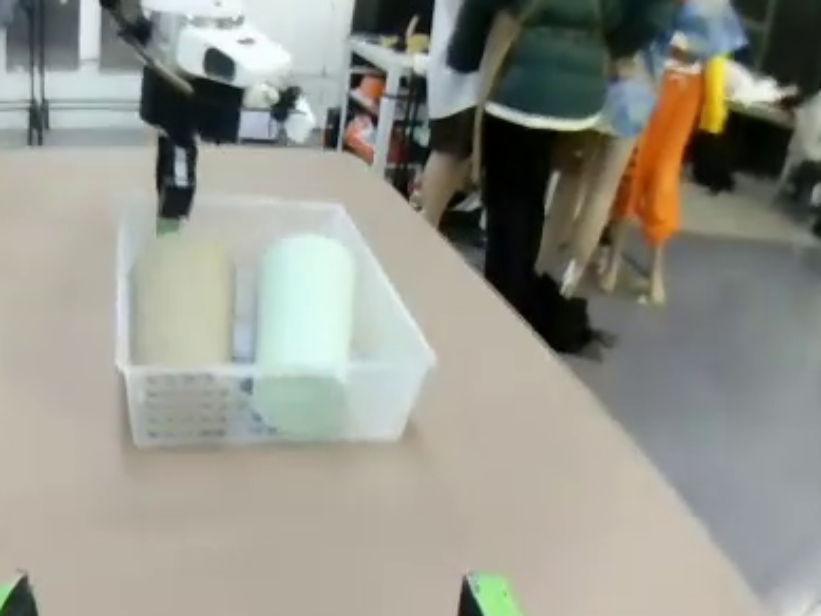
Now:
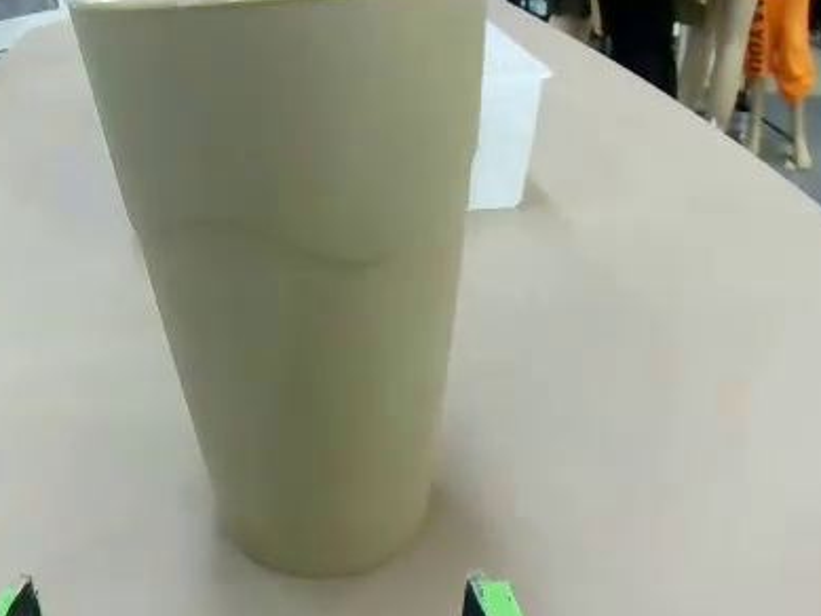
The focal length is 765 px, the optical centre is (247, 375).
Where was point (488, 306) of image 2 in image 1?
[374, 530]
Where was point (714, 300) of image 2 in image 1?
[528, 528]
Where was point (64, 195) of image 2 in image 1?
[53, 385]
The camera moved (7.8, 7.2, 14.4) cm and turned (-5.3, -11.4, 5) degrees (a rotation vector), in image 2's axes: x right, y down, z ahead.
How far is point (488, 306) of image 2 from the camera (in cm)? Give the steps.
Match in image 1: (374, 530)
Lens distortion: too large to triangulate
Depth ≈ 30.9 cm
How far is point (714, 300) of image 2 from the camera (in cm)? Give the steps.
Match in image 1: (528, 528)
Lens distortion: too large to triangulate
Depth ≈ 29.6 cm
